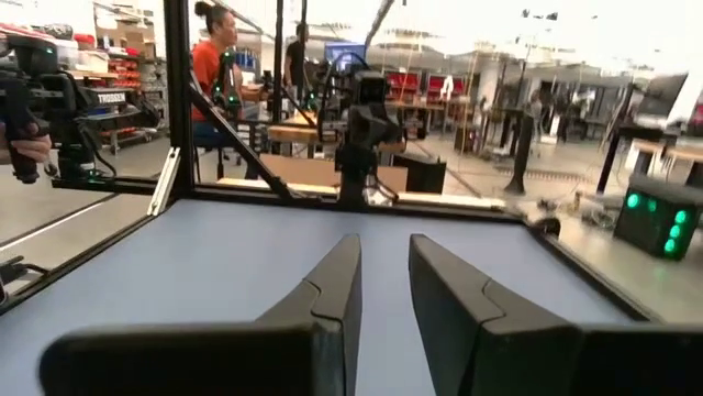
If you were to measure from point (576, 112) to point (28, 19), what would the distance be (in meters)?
6.346

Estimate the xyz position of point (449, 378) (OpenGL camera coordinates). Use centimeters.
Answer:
(2.1, -3.9, -7.6)

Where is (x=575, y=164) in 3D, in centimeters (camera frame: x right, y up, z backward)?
(290.0, 43.5, -457.5)

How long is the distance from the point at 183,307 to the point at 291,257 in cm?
17.2

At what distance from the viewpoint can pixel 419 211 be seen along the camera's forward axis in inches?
30.39

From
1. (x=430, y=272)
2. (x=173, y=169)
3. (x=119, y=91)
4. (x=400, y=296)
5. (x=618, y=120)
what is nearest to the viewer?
(x=430, y=272)

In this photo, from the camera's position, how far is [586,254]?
294.5 centimetres

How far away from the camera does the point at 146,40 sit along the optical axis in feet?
14.683

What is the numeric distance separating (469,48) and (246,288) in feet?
16.047

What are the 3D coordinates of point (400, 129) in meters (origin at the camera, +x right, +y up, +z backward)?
(0.074, 0.104, -0.539)

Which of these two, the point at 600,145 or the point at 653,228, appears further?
the point at 600,145

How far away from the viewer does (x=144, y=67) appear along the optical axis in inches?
177.54

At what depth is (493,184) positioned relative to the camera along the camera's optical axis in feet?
13.906

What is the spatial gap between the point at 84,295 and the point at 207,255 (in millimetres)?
152

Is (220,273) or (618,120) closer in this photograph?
(220,273)

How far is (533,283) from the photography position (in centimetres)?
51.5

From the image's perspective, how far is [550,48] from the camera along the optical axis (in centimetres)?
444.3

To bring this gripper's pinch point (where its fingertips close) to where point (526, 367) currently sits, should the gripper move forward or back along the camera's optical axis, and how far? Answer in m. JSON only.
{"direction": "back", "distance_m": 0.061}

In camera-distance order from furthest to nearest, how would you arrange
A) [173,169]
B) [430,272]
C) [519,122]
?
[519,122]
[173,169]
[430,272]

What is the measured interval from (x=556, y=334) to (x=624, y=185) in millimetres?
4915

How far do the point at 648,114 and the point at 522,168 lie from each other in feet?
4.229

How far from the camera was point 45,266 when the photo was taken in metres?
0.453

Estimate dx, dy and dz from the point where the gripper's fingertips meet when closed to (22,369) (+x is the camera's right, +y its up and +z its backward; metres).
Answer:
(-0.289, -0.126, -0.190)

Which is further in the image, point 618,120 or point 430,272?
point 618,120

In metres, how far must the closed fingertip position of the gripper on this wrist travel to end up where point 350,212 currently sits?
0.654

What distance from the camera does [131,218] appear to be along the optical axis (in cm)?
62.8

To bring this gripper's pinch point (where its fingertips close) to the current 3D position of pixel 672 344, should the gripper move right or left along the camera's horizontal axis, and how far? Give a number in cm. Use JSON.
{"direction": "right", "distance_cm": 2.1}
